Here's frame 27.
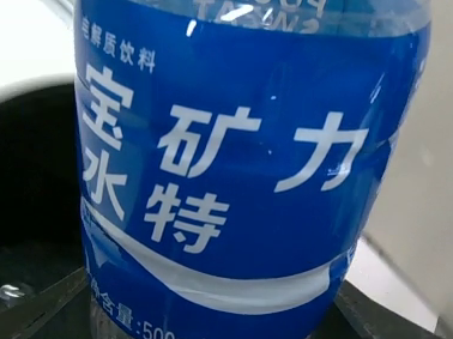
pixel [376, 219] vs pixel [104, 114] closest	pixel [104, 114]
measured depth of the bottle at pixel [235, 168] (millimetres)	74
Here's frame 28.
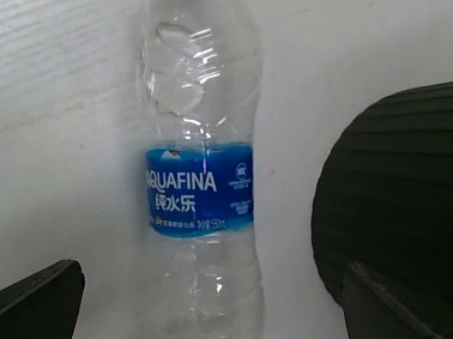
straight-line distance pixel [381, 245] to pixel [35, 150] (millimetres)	191
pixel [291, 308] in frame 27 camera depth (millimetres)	92
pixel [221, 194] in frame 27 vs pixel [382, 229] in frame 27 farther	pixel [382, 229] in frame 27
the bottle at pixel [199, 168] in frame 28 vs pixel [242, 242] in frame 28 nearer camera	bottle at pixel [199, 168] in frame 28
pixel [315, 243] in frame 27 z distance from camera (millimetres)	86
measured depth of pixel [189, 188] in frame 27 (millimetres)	76
